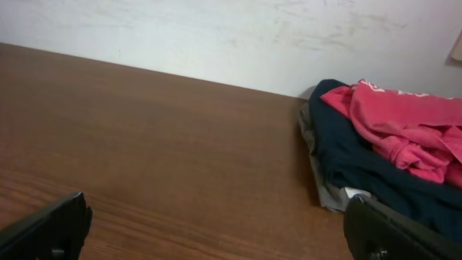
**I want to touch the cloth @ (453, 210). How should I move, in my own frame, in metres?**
right 0.25m; down 0.15m; forward 0.14m

